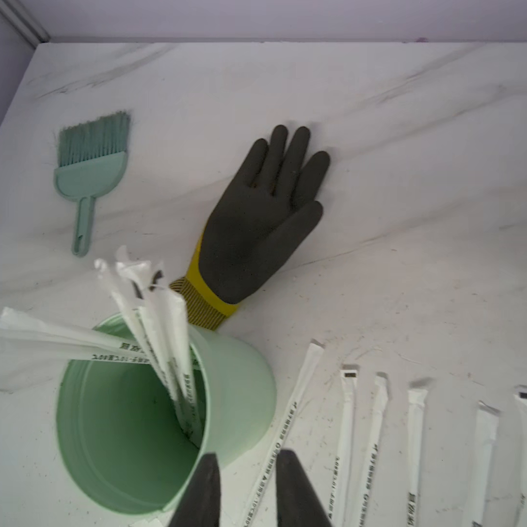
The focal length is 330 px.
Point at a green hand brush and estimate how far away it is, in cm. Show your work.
Pixel: (90, 144)
Edge pixels: (80, 256), (95, 120)
Size in the image = sqrt((95 - 80)^2 + (256 - 120)^2) = 137 px
Actual size ≈ 18.9 cm
Depth = focal length * actual size / size in the image = 330 * 18.9 / 137 = 45.5 cm
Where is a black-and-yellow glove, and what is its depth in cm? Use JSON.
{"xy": [265, 215], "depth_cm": 34.0}
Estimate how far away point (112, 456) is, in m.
0.22
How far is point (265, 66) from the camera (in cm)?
41.2
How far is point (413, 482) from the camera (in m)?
0.26
